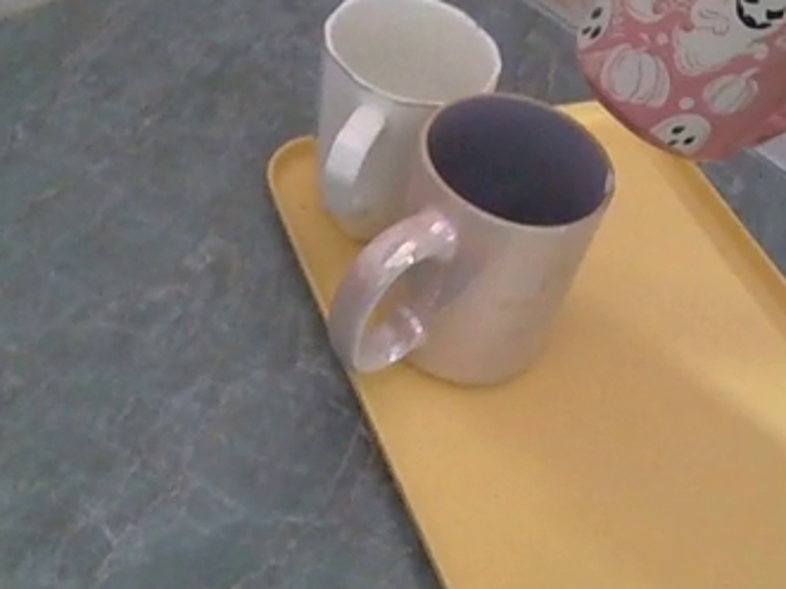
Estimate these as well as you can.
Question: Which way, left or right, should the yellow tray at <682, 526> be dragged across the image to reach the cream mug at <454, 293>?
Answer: Left.

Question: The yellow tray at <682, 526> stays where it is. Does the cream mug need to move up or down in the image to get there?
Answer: Down.

